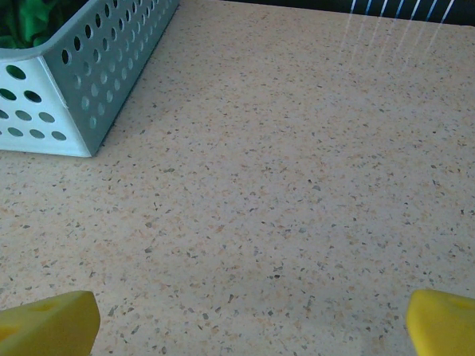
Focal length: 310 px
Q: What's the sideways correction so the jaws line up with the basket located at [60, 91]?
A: Roughly 105 mm left for the basket located at [60, 91].
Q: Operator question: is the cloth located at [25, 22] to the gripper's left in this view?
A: yes
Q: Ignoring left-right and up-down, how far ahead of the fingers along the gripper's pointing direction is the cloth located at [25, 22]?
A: Around 186 mm to go.
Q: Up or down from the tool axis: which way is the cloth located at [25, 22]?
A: In the end effector's frame, pointing straight at the cloth located at [25, 22] requires the gripper to move up.
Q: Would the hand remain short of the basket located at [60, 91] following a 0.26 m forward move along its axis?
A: no
